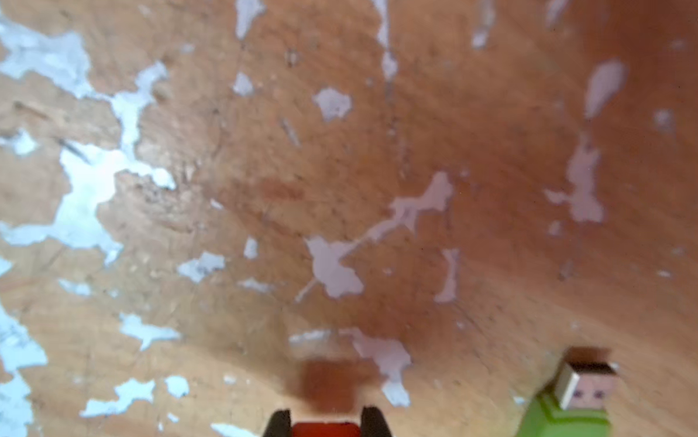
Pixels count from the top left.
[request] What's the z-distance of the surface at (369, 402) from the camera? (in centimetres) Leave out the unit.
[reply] 11.1
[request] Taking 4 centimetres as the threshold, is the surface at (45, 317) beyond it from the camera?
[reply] yes
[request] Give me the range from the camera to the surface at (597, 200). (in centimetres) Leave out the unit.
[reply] 8.9
